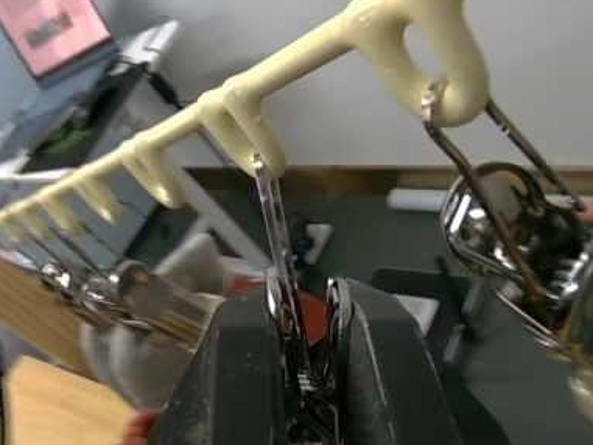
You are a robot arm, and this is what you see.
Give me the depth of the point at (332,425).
Around 3.5 in

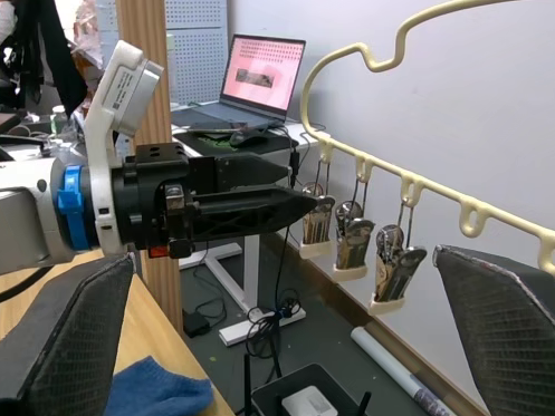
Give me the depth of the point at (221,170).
Around 11.1 in

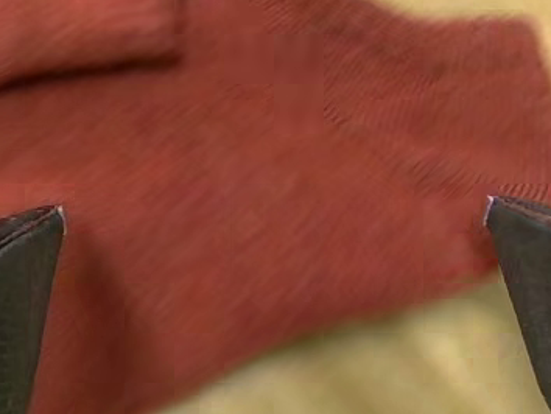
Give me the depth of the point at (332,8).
Around 6.0 in

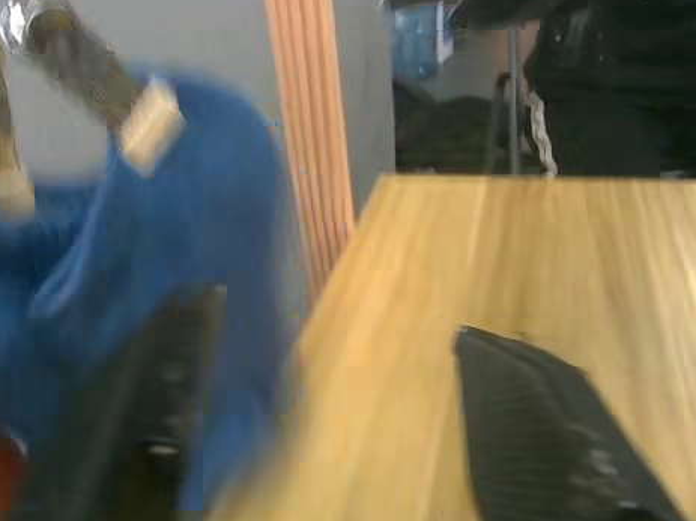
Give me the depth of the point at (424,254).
Around 17.2 in

